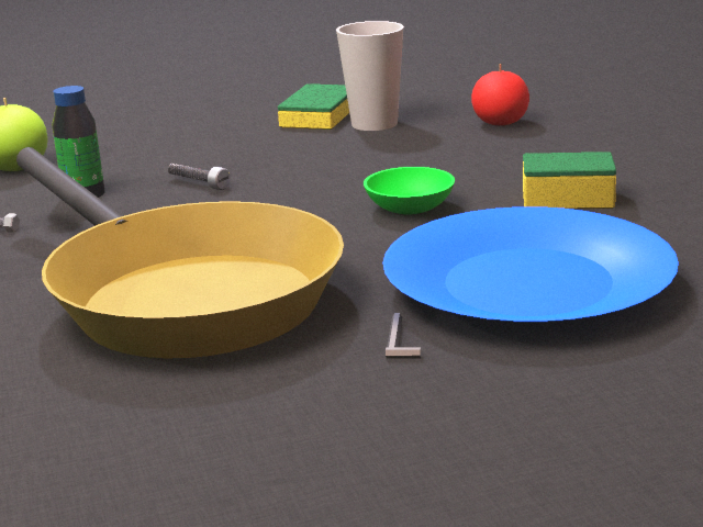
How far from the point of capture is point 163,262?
3.497 feet

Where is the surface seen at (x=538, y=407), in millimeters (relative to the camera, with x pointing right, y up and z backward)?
(125, -97, -806)

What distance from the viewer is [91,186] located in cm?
124.0

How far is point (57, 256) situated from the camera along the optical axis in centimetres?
99.1

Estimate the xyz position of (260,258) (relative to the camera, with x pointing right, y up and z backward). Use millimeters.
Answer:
(-80, 4, -1063)

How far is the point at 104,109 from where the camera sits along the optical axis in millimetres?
1568

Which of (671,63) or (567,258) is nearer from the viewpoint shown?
(567,258)

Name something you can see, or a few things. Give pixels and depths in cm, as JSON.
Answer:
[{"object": "bowl", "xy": [409, 186], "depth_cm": 119.7}, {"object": "pan", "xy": [186, 270], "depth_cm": 104.7}, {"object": "bottle", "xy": [77, 139], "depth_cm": 121.7}]

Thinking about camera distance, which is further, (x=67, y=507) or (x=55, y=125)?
(x=55, y=125)

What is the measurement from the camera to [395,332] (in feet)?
2.975

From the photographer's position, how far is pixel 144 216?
1068 mm

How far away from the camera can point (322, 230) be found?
1020mm

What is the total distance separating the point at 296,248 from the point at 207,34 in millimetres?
1002

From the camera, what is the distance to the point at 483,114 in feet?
4.548

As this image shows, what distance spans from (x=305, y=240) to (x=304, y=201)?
0.174 m

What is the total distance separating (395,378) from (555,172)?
35.8cm

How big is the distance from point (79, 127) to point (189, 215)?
20.8 cm
